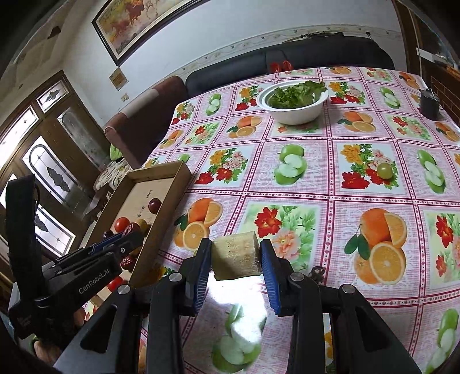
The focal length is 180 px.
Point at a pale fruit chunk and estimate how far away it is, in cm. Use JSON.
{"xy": [233, 253], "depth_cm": 11.2}
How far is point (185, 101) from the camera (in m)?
0.54
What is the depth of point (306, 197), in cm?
21.1
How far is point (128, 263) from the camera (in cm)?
22.5
